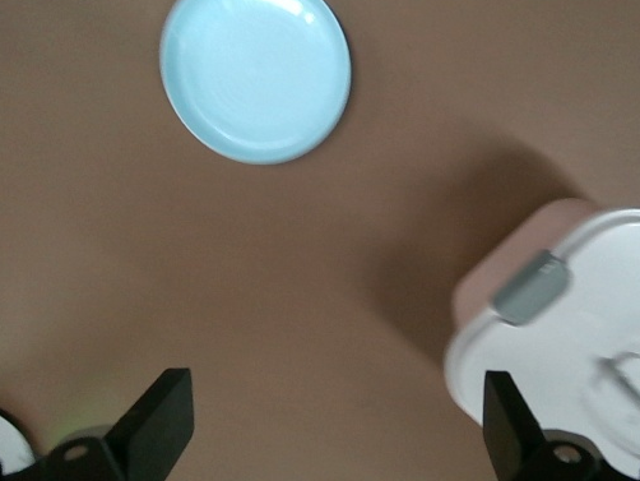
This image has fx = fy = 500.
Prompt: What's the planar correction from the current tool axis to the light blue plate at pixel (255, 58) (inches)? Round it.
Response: 4 inches to the left and 7 inches up

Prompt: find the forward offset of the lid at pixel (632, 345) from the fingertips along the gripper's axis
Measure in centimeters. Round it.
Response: Approximately 24 centimeters

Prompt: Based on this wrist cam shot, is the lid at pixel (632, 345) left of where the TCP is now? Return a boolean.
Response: False

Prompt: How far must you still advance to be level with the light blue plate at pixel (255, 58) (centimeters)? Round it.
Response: Approximately 35 centimeters

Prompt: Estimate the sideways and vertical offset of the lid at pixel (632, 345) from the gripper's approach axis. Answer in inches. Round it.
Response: 9 inches to the right and 3 inches down

